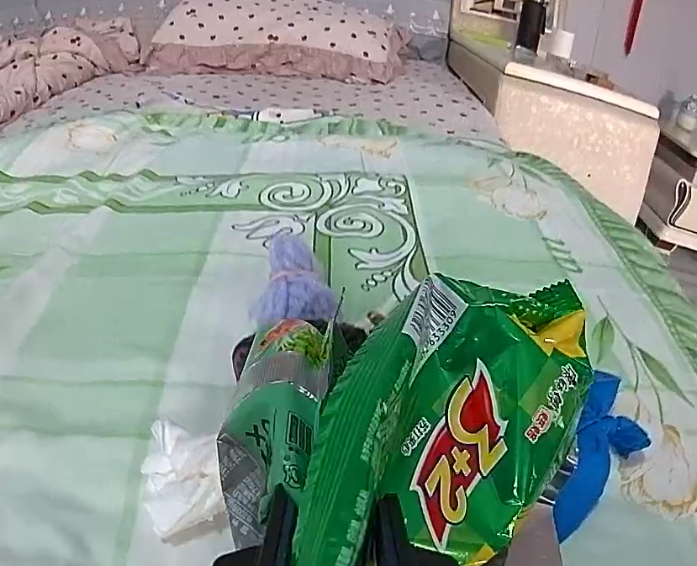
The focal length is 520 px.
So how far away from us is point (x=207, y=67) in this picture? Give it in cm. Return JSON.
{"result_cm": 140.3}

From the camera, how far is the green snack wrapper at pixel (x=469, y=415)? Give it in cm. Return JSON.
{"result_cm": 14.1}

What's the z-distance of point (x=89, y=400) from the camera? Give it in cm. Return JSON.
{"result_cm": 29.1}

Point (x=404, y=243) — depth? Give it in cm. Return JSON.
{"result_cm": 48.2}

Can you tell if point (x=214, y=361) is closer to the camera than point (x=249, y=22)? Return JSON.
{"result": true}

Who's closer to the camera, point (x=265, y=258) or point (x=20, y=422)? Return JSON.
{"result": "point (x=20, y=422)"}

